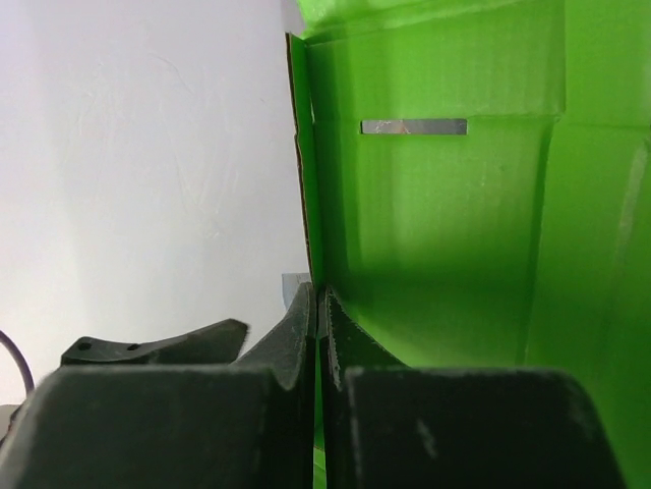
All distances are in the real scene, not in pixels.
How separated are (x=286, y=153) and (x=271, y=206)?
9.7 centimetres

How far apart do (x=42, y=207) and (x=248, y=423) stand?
0.79m

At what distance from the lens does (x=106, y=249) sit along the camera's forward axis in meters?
0.69

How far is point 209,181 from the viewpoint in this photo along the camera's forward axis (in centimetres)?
69.5

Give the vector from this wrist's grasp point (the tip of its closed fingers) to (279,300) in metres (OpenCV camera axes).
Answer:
(-0.081, 0.084, 0.595)

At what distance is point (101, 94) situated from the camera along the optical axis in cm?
65.1

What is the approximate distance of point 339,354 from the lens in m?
0.09

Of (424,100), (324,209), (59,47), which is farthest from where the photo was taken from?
(59,47)

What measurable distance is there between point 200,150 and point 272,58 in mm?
199

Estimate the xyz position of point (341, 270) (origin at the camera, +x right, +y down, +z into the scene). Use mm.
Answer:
(6, 9, 142)

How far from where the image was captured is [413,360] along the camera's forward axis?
0.13m

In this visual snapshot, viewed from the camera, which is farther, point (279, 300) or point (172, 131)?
point (279, 300)

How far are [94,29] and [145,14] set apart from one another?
3.36 inches

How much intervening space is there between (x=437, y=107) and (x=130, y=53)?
0.70 m

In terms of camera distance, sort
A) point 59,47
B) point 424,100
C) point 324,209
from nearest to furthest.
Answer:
point 424,100, point 324,209, point 59,47

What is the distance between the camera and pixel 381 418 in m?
0.03

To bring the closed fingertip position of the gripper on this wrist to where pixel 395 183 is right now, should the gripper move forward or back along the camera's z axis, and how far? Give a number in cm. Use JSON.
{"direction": "back", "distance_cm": 2.9}

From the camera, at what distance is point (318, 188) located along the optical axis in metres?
0.13

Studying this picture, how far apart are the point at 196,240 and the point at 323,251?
24.01 inches

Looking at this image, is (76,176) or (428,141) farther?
(76,176)

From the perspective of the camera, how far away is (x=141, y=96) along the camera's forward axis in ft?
2.17

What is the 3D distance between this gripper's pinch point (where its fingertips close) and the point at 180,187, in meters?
0.61

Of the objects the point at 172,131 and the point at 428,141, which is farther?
the point at 172,131

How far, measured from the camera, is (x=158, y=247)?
700 millimetres

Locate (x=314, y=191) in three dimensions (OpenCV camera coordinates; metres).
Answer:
(-0.003, -0.018, 0.132)

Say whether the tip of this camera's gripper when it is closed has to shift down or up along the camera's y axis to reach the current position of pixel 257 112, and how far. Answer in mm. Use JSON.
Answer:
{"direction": "up", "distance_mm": 248}

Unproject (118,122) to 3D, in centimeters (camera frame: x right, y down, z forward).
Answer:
(-34.4, -20.5, 66.1)
